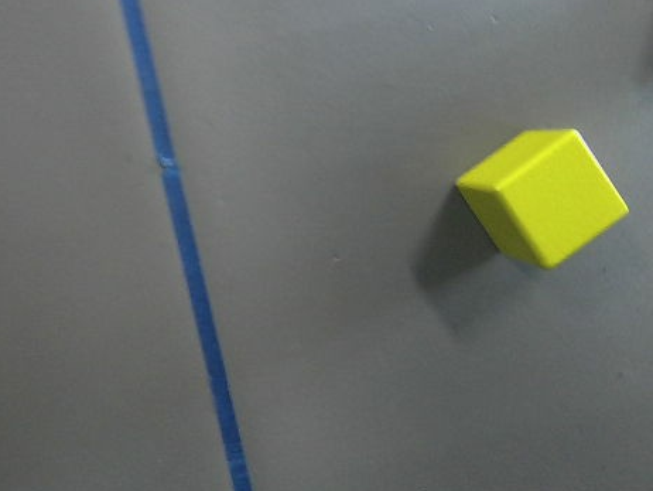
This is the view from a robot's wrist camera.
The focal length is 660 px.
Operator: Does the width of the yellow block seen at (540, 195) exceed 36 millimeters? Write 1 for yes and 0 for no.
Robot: 1
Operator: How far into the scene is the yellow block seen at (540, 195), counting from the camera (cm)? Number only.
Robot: 31.1
